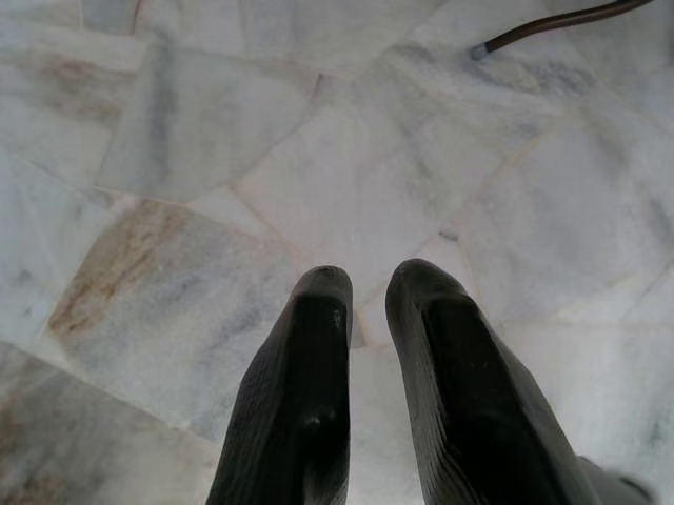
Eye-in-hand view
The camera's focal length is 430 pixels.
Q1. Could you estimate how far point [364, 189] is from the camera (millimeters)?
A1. 761 mm or so.

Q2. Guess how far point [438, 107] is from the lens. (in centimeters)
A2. It's about 81 cm away.

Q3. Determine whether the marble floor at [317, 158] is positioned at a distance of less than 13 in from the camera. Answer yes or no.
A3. no

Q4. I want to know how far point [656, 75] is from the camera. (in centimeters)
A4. About 84 cm from the camera.

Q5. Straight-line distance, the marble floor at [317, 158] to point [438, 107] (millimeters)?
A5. ~254 mm

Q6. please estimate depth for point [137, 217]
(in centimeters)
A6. Approximately 75 cm.

